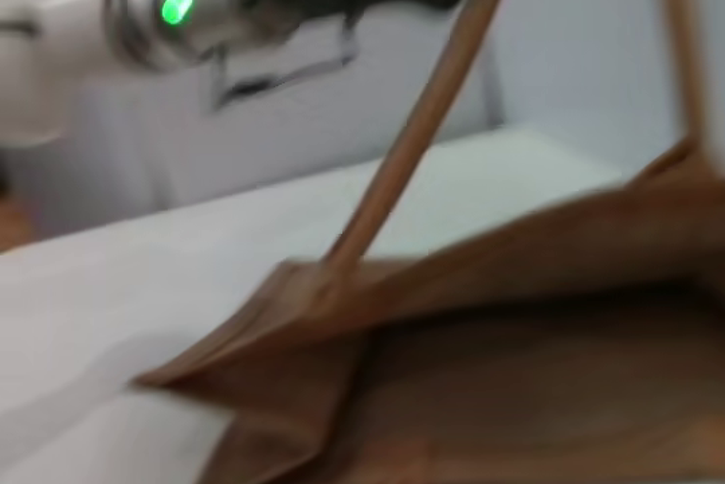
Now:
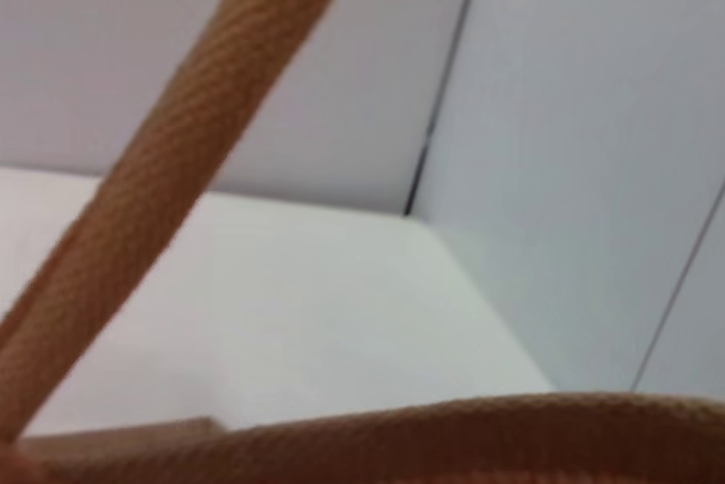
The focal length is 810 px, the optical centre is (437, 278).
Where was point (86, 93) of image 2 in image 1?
[228, 136]
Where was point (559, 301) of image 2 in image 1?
[632, 137]
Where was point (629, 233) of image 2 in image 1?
[660, 55]
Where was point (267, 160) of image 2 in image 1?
[372, 136]
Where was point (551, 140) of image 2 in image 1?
[578, 18]
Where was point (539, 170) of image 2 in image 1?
[579, 45]
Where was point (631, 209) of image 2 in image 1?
[655, 35]
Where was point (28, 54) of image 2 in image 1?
[180, 123]
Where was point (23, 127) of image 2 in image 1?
[195, 178]
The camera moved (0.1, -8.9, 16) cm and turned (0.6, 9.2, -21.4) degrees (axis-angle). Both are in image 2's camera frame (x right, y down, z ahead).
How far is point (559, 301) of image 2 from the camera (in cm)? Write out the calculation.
Same point in image 1: (632, 137)
Lens distortion: small
Corrected for the turn = (632, 137) rotated by (-0.6, -9.2, 21.4) degrees = (536, 204)
Disparity in y = 204 − 301 = -97 px
Pixels from centre = 204 − 278 = -74 px
Depth = (focal length × move down − pixels from centre × move ahead) / disparity = (810 × (-8.9) − (-74) × 16) / (-97) = (-7209 − (-1184)) / (-97) = -6025 / (-97) = 62.1 cm
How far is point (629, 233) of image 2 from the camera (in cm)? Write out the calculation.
Same point in image 1: (660, 55)
Lens distortion: small
Corrected for the turn = (660, 55) rotated by (-0.6, -9.2, 21.4) degrees = (588, 141)
Disparity in y = 141 − 233 = -92 px
Pixels from centre = 141 − 278 = -137 px
Depth = (focal length × move down − pixels from centre × move ahead) / disparity = (810 × (-8.9) − (-137) × 16) / (-92) = (-7209 − (-2192)) / (-92) = -5017 / (-92) = 54.5 cm
